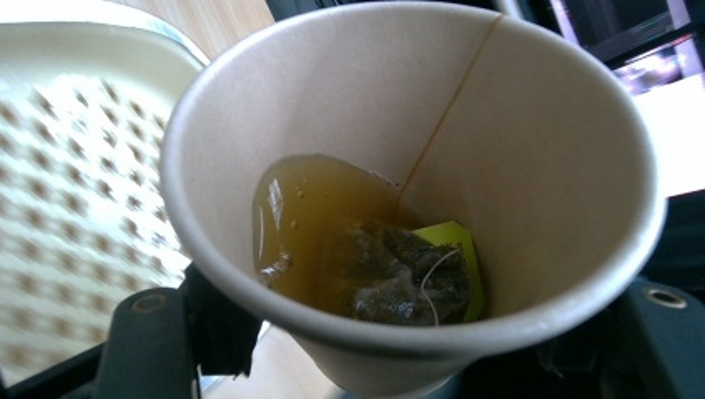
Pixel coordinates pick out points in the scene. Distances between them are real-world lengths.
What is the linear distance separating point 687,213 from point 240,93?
1922 millimetres

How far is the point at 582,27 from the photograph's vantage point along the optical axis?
1506 millimetres

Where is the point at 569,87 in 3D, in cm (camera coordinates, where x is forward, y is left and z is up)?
(8.1, -4.9, 2.5)

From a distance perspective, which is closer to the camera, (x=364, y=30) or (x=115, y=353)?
(x=115, y=353)

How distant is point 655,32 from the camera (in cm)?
138.7

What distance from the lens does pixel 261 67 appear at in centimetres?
8.4

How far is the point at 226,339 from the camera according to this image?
73 mm

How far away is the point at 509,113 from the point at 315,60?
52mm

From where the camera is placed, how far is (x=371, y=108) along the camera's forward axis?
0.363 feet

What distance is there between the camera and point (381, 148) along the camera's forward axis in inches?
5.00

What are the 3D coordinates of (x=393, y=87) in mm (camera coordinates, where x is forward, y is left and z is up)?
(105, -12, 33)

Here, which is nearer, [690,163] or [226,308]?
[226,308]

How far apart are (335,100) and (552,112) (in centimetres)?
5.6

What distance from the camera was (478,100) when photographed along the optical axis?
0.333ft

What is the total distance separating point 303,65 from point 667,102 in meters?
1.83

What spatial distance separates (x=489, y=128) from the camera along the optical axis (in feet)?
0.34

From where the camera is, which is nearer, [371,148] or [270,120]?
[270,120]

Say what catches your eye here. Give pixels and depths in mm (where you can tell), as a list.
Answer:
- strainer [75, 206]
- wet teabag [399, 278]
- cup [416, 125]: 118 mm
